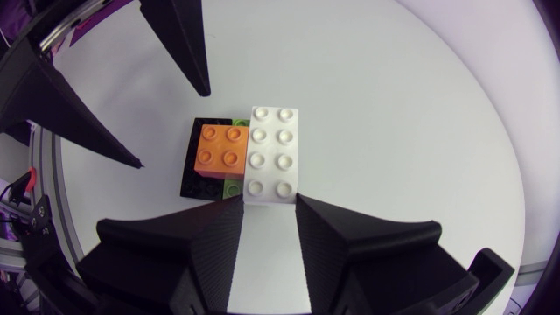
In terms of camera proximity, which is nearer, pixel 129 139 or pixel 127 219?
pixel 127 219

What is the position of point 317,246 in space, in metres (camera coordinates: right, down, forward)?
(0.016, 0.036, 0.064)

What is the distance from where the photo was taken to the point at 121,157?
75 millimetres

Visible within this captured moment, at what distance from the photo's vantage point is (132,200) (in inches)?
6.69

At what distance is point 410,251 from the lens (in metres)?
0.038

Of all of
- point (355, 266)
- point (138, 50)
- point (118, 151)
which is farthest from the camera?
point (138, 50)

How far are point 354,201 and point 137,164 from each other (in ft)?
0.609

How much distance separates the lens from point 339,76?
23.9 cm

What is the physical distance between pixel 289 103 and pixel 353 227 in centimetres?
18.2

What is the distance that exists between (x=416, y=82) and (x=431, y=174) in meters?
0.154

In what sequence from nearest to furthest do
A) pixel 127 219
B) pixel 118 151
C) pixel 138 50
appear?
pixel 118 151
pixel 127 219
pixel 138 50

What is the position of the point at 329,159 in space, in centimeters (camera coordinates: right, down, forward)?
(5.8, 1.3, 19.7)

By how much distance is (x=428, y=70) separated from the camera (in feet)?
0.879

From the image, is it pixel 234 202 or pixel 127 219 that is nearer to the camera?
pixel 234 202

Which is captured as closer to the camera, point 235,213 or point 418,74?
point 235,213

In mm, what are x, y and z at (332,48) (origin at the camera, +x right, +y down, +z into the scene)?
(89, -146, 259)

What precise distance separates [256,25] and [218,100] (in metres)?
0.152

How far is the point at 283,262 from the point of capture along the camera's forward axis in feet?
0.523

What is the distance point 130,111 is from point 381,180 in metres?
0.312

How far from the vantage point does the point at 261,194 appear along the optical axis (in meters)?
0.117

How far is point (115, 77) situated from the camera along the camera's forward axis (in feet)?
0.755

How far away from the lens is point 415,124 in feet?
0.722
